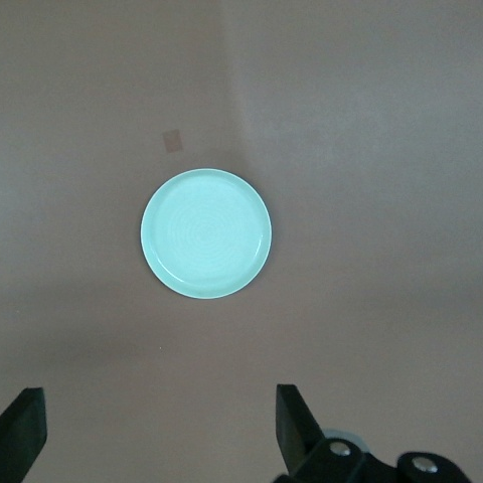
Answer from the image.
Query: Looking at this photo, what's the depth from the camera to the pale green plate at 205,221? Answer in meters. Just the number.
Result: 0.563
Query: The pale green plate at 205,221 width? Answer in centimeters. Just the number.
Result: 18.6
